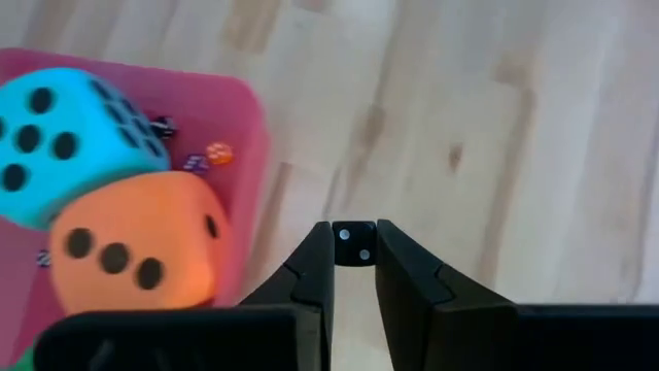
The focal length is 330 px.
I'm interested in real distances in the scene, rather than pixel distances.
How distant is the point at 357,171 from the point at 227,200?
0.10m

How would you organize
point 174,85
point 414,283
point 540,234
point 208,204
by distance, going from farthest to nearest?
point 174,85
point 540,234
point 208,204
point 414,283

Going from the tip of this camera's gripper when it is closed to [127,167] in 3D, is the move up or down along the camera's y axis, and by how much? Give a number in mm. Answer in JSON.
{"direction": "up", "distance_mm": 29}

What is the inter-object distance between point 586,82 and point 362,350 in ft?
0.88

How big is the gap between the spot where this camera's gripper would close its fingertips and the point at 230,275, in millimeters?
145

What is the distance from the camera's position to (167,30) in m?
0.28

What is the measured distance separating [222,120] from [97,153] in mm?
99

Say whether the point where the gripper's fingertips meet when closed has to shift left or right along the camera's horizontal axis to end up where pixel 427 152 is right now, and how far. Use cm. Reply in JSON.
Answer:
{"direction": "right", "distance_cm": 6.8}

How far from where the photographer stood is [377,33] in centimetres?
27.4

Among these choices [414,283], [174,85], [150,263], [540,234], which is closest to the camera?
[414,283]

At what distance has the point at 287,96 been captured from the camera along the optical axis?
27.1 centimetres

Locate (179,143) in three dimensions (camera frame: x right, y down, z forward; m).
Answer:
(-0.119, -0.033, 0.271)

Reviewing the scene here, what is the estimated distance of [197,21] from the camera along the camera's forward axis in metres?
0.28

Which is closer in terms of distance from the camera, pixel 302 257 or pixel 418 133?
pixel 302 257

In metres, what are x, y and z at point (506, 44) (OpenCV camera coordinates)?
(0.144, -0.112, 0.267)

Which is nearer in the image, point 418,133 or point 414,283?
point 414,283

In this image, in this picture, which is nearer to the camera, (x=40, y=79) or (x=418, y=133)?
(x=40, y=79)

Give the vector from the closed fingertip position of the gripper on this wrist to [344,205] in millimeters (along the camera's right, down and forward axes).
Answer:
(3, -3, 149)

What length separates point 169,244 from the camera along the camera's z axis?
0.596ft

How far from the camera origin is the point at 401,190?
0.845 feet

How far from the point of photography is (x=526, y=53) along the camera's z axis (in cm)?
26.5

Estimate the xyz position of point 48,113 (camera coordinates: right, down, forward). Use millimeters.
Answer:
(-162, -41, 193)

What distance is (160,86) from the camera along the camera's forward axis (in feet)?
0.91

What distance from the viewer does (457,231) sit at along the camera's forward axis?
0.25 metres

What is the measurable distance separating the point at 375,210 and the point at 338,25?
0.15 metres

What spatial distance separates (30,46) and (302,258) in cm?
35.7

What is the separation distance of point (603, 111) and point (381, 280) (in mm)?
273
